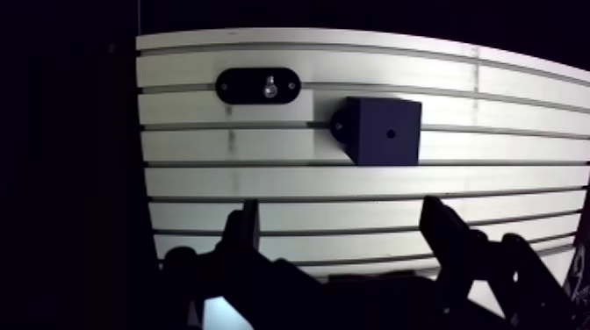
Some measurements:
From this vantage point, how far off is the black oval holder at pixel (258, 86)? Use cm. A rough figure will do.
From the viewpoint of this photo, the black oval holder at pixel (258, 86) is 40 centimeters away.
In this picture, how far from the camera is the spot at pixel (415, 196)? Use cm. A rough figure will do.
Looking through the camera, the spot at pixel (415, 196) is about 46 centimeters away.
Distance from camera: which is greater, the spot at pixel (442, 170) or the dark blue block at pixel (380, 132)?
Given the spot at pixel (442, 170) and the dark blue block at pixel (380, 132), the farther one from the lens is the spot at pixel (442, 170).
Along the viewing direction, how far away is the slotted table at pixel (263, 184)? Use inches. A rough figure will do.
The depth of the slotted table at pixel (263, 184) is 18 inches.
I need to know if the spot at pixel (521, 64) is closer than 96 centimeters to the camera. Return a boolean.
true
